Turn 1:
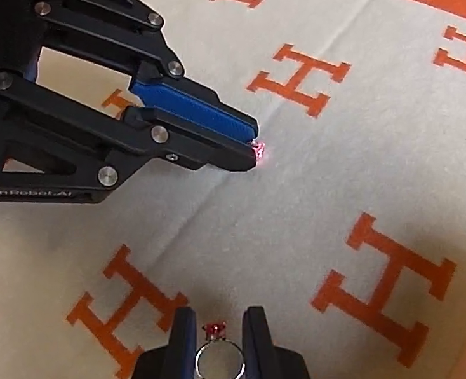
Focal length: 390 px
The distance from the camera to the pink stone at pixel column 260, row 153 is 0.181 metres.
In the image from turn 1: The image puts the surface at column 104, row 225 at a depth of 0.183 metres.
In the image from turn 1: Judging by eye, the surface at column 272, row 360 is 0.089 metres from the camera.
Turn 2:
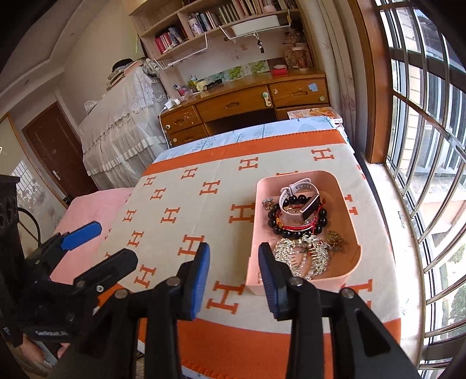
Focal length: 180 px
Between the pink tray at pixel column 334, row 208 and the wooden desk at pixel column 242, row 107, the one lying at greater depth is the wooden desk.
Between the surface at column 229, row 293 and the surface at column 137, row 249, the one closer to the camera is the surface at column 229, row 293.
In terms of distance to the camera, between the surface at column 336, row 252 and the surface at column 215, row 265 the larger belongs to the surface at column 215, row 265.
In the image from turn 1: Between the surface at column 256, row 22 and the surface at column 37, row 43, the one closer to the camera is the surface at column 37, row 43.
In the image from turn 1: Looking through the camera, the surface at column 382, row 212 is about 0.152 metres away.
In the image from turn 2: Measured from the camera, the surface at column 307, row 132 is 0.428 metres away.
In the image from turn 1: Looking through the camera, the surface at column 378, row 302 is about 0.133 metres away.
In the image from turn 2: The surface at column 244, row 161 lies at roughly 0.426 metres from the camera.
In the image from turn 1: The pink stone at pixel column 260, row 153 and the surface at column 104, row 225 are 0.083 metres apart.
